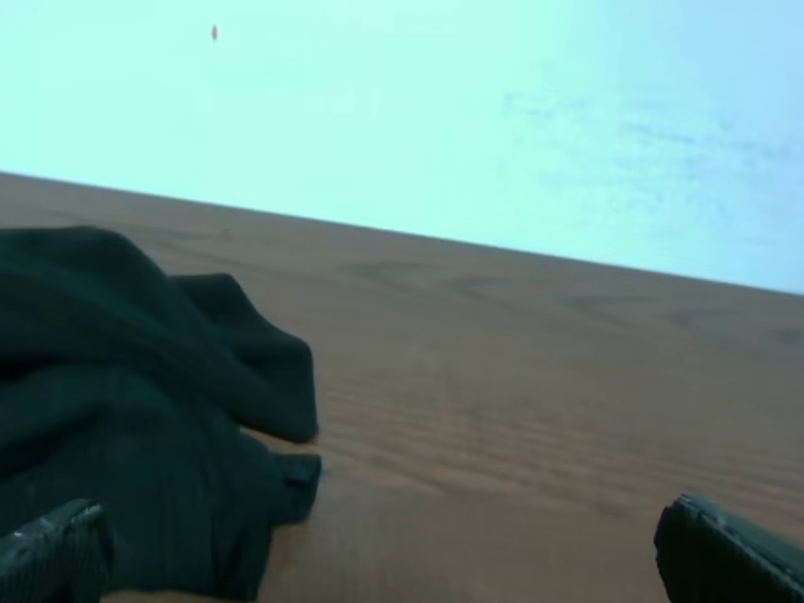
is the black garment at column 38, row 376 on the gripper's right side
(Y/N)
N
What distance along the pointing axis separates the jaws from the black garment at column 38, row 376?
0.173m
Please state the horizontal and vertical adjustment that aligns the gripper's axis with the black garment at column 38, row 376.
left 0.172m; down 0.077m
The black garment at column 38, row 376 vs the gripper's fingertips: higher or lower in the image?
higher
